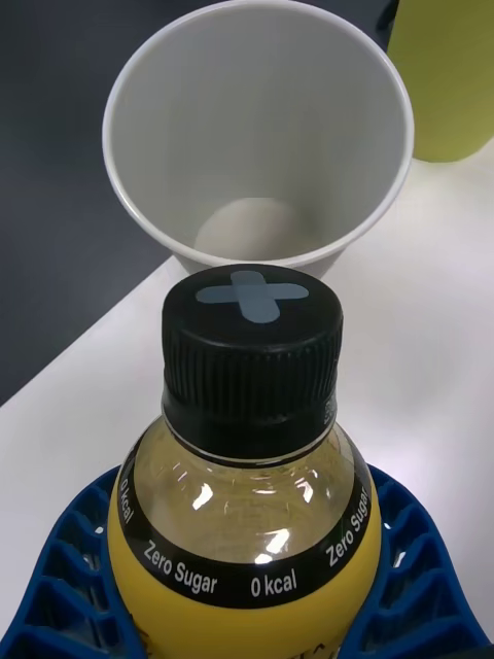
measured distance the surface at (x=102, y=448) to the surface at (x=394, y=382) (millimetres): 335
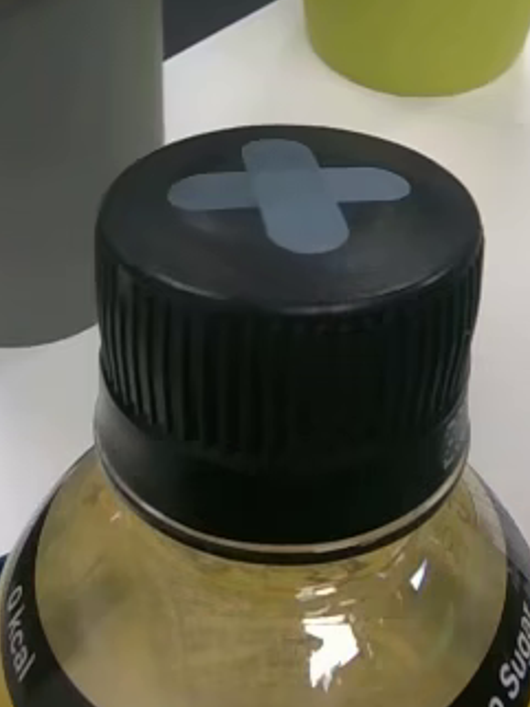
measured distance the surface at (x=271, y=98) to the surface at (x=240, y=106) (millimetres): 22
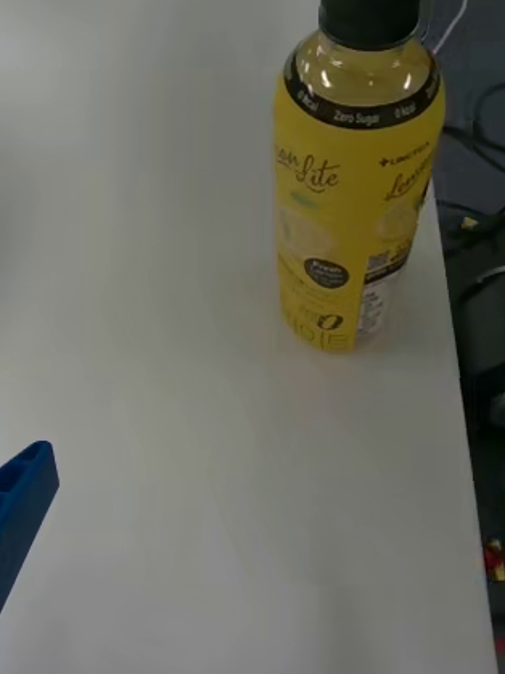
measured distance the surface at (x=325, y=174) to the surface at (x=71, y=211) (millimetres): 232
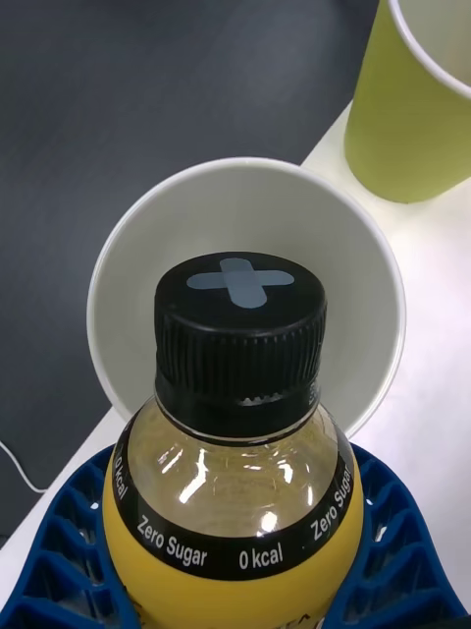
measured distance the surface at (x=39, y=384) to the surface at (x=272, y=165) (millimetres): 1246
